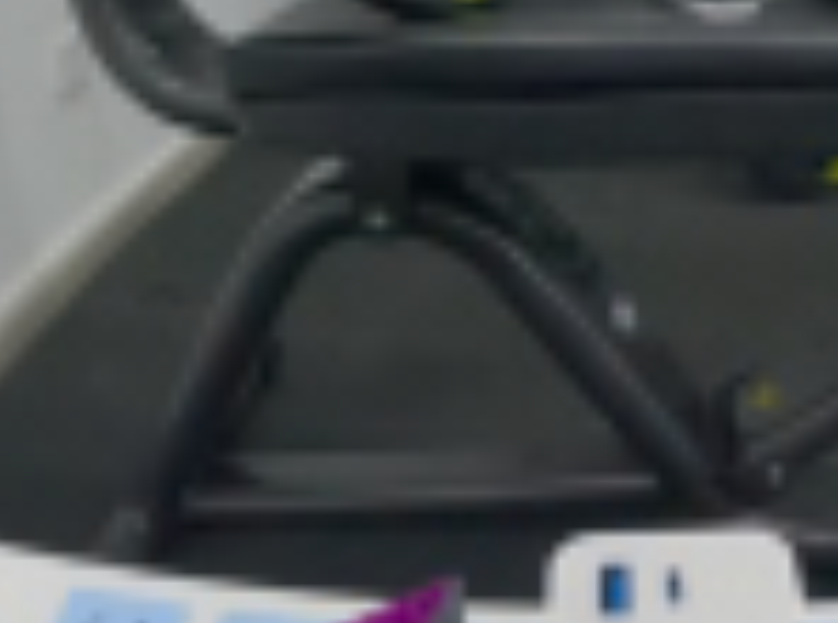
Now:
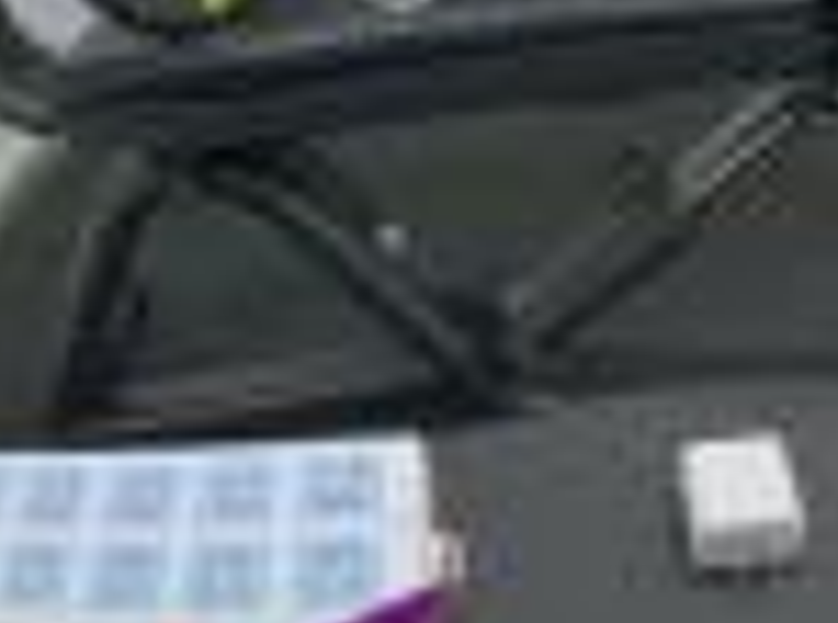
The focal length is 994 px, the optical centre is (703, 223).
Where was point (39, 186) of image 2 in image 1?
[168, 212]
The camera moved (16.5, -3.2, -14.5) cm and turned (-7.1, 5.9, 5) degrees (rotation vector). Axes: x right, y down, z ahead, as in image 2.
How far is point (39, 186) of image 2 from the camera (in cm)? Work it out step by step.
In image 1: (168, 212)
Lens distortion: too large to triangulate
Depth by eye: about 164.7 cm
